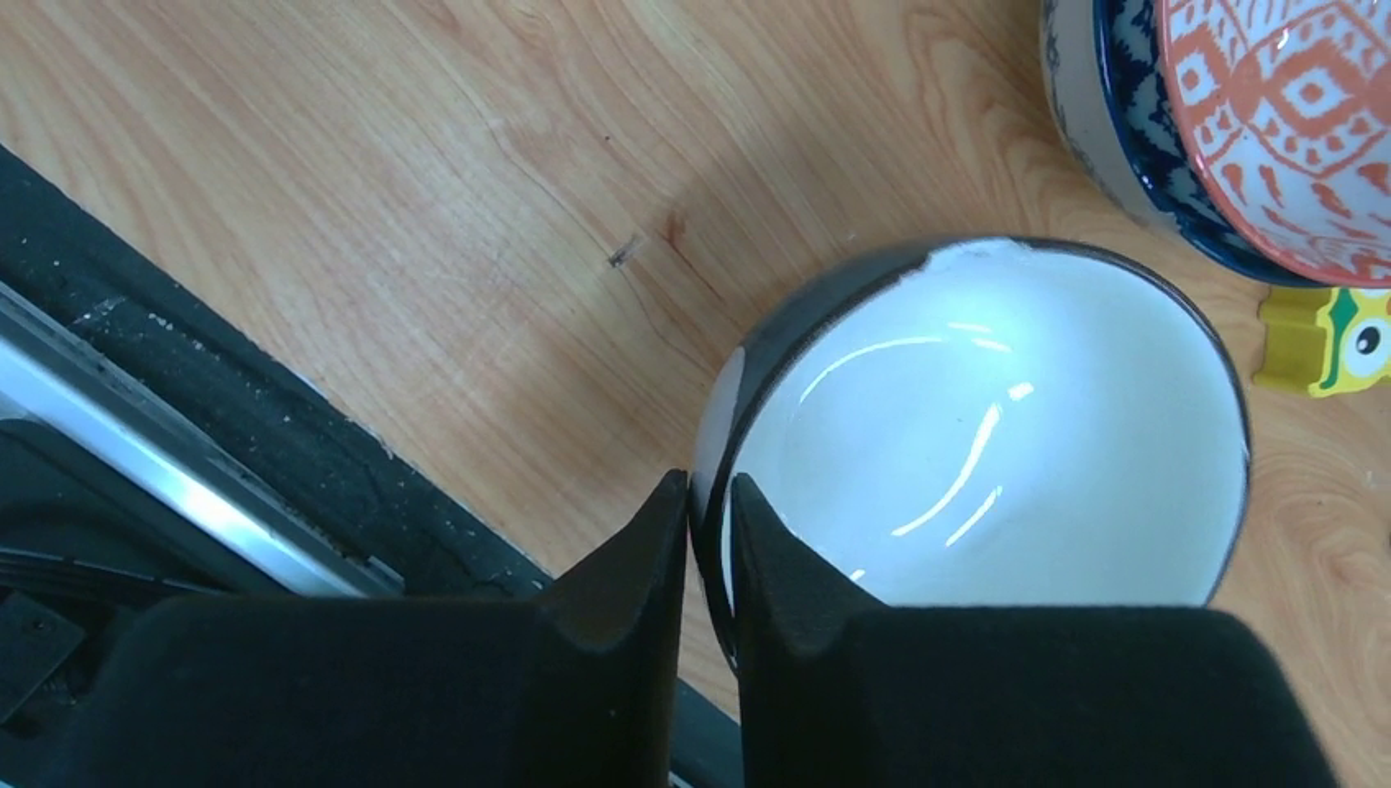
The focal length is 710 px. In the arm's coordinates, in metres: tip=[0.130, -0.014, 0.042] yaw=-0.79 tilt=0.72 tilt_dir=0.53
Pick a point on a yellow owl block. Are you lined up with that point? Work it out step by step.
Yellow owl block: at (1326, 324)
Going straight down, the gripper lands at: (675, 446)
Gap right in the picture ≈ 0.182 m
Gap up in the picture ≈ 0.034 m
Picture right, in the arm's axes = (cos(yaw), sin(yaw)) = (cos(-0.79), sin(-0.79)) = (0.704, -0.710)
Picture up, in the arm's axes = (-sin(yaw), cos(yaw)) = (0.710, 0.704)
Move = gap right × picture right + gap up × picture up = 0.182 × (0.704, -0.710) + 0.034 × (0.710, 0.704) = (0.152, -0.105) m
New position = tip + move = (0.130, -0.014) + (0.152, -0.105) = (0.282, -0.119) m
Distance to move = √(0.152² + (-0.105)²) = 0.185 m
Lined up (within 0.02 m)? 0.185 ≥ 0.02, so no
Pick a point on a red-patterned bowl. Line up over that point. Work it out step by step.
Red-patterned bowl: at (1276, 64)
Going straight down, the gripper lands at: (675, 446)
Gap right in the picture ≈ 0.141 m
Gap up in the picture ≈ 0.097 m
Picture right, in the arm's axes = (cos(yaw), sin(yaw)) = (cos(-0.79), sin(-0.79)) = (0.704, -0.710)
Picture up, in the arm's axes = (-sin(yaw), cos(yaw)) = (0.710, 0.704)
Move = gap right × picture right + gap up × picture up = 0.141 × (0.704, -0.710) + 0.097 × (0.710, 0.704) = (0.168, -0.032) m
New position = tip + move = (0.130, -0.014) + (0.168, -0.032) = (0.298, -0.046) m
Distance to move = √(0.168² + (-0.032)²) = 0.171 m
Already lined up (within 0.02 m)? 0.171 ≥ 0.02, so no
